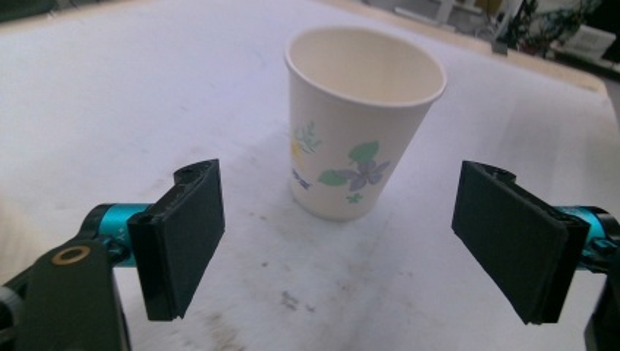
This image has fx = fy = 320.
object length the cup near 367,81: 92 mm
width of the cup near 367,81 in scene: 57 mm
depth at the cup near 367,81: 166 mm
